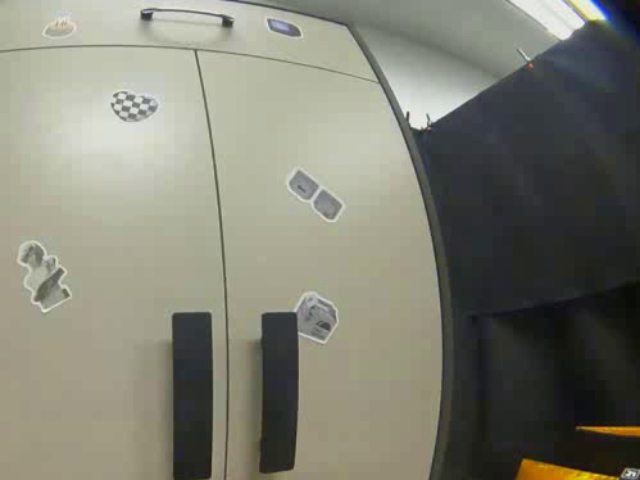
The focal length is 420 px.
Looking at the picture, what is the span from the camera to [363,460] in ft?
1.125

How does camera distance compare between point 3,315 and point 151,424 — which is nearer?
point 3,315

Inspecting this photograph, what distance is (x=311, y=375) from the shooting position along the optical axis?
1.095ft

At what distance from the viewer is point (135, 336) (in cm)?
27.5

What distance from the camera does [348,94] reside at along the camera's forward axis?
470 millimetres

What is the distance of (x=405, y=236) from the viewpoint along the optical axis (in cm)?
43.2

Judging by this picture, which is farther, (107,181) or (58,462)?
(107,181)

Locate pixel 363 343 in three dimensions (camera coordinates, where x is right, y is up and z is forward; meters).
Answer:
(0.044, -0.102, 0.371)

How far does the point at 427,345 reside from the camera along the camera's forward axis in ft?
1.321

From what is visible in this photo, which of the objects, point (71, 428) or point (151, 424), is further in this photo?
point (151, 424)

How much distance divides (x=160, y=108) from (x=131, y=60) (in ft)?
0.260

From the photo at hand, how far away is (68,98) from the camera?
0.310 metres

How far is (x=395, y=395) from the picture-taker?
0.373m

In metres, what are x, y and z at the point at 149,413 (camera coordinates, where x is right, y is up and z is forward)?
(-0.121, -0.149, 0.262)

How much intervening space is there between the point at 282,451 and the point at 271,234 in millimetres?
200

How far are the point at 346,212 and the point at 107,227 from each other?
224 millimetres

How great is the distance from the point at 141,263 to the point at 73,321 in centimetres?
7.4
